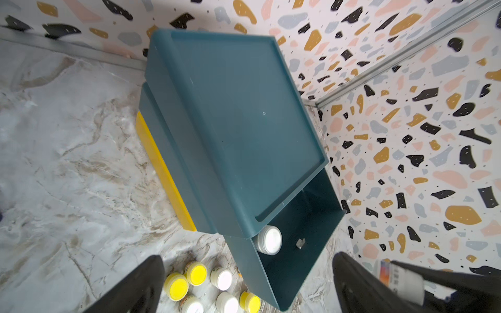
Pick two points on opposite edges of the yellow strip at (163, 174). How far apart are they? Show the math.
Real span ≈ 19.8 cm
Opposite edges: (136, 117), (190, 230)
Apparent span = √((190 - 136)² + (230 - 117)²) = 125 px
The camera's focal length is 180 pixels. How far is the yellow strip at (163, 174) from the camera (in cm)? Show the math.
Distance = focal length · real span / apparent span = 180 · 19.8 / 125 = 28.5 cm
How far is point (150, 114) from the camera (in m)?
0.236
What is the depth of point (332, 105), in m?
0.745
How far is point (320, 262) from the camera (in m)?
0.545
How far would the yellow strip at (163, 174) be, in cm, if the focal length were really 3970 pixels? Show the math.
Distance = focal length · real span / apparent span = 3970 · 19.8 / 125 = 628.8 cm
